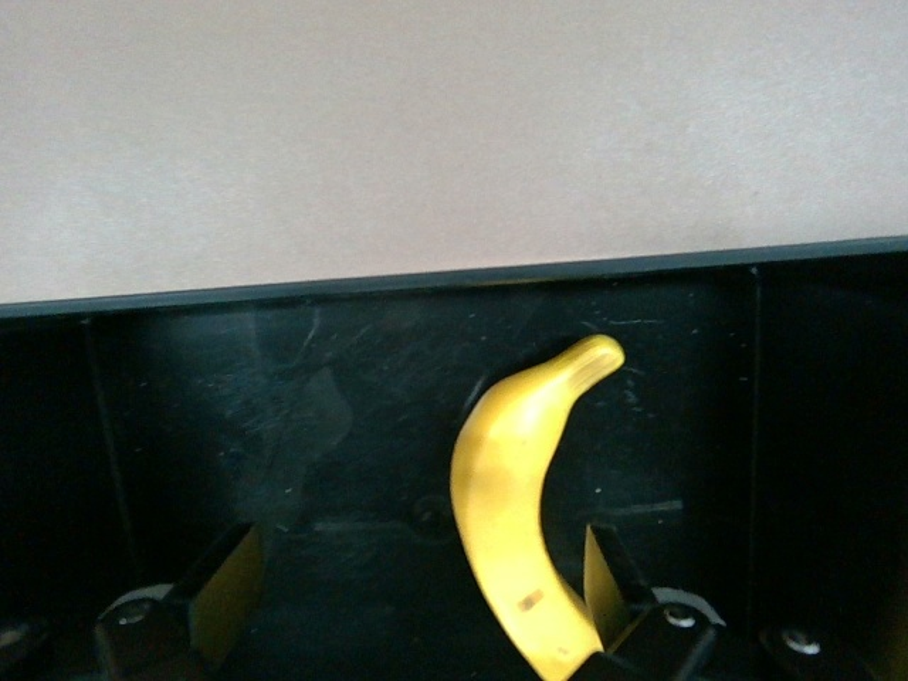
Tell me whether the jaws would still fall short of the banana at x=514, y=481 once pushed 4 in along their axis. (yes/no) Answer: No
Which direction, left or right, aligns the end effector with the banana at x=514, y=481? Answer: right
